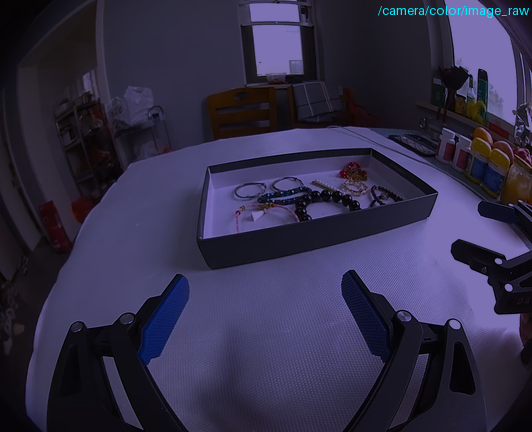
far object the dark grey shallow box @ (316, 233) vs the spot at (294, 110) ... The spot at (294, 110).
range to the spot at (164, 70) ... 890 mm.
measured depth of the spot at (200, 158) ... 461 mm.
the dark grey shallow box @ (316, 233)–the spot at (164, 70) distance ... 1341 mm.
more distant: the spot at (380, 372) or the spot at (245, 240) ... The spot at (245, 240).
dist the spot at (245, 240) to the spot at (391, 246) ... 160 mm.
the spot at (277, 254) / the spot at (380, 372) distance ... 143 mm.
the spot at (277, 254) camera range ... 197 mm.
